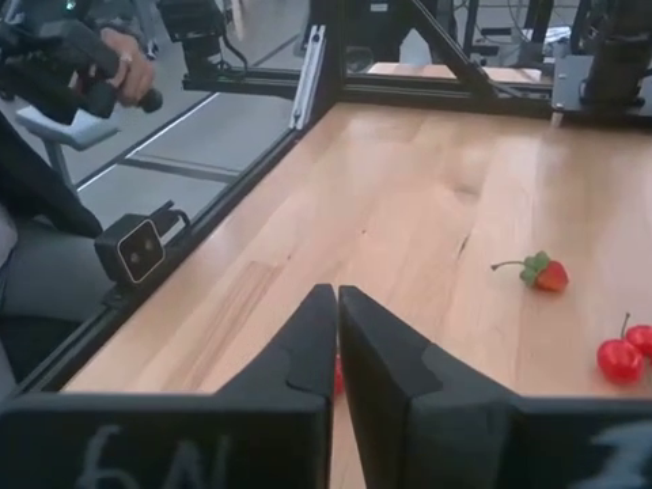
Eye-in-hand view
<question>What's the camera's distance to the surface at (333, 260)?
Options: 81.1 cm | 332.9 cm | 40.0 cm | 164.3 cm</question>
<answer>40.0 cm</answer>
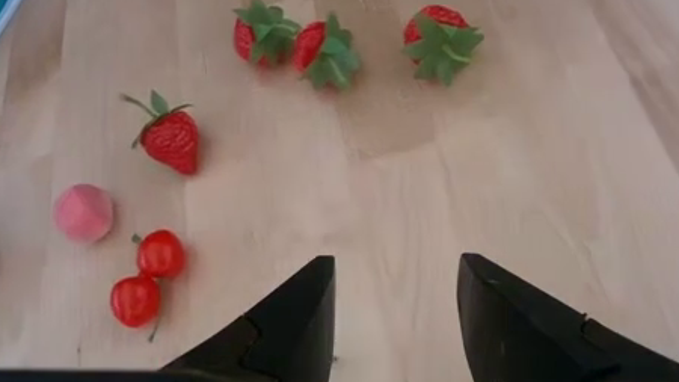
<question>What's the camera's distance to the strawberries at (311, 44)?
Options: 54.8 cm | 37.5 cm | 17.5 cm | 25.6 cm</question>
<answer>25.6 cm</answer>
